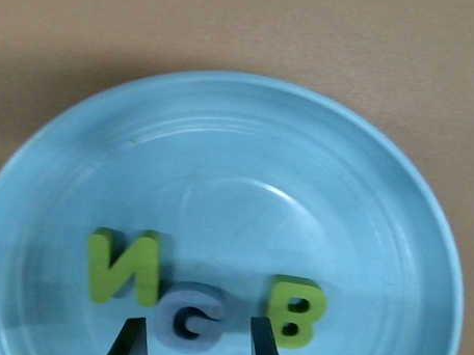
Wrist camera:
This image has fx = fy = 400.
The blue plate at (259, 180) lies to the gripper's right.
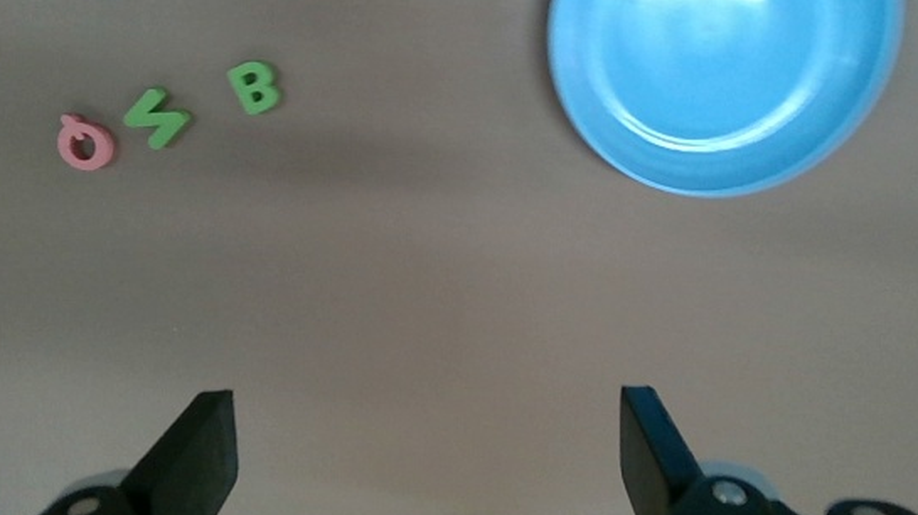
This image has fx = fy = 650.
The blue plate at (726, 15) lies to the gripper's right.
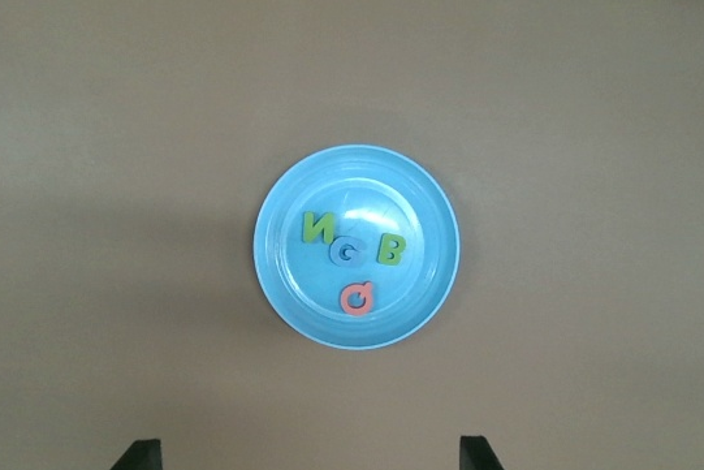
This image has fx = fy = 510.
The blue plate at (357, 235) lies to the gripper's right.
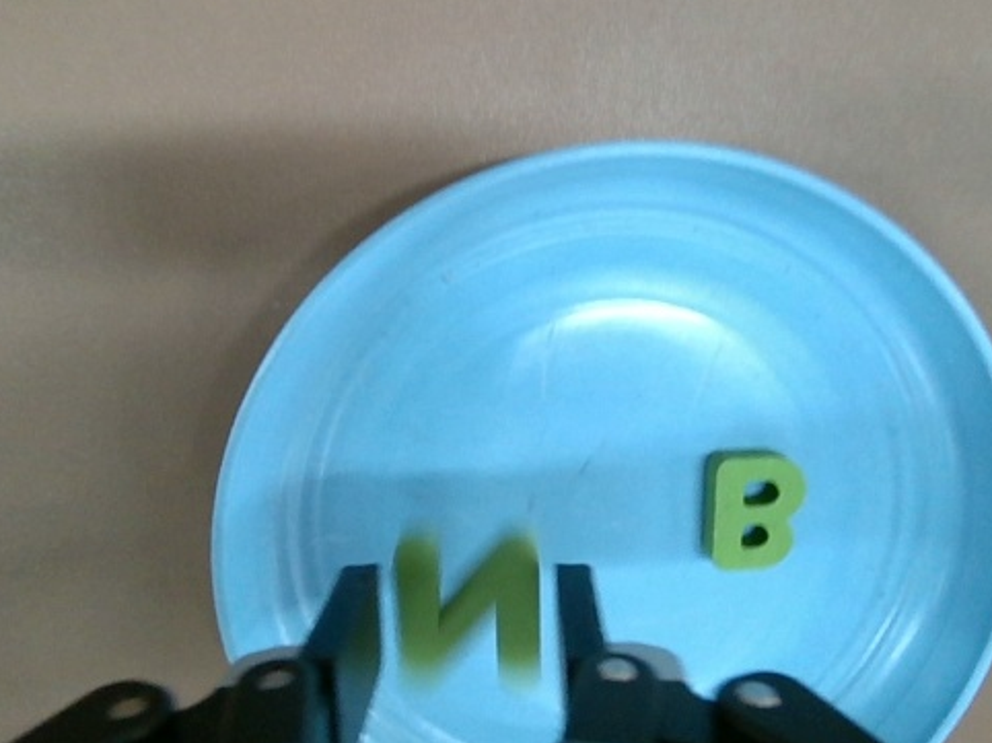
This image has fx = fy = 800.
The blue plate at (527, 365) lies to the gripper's right.
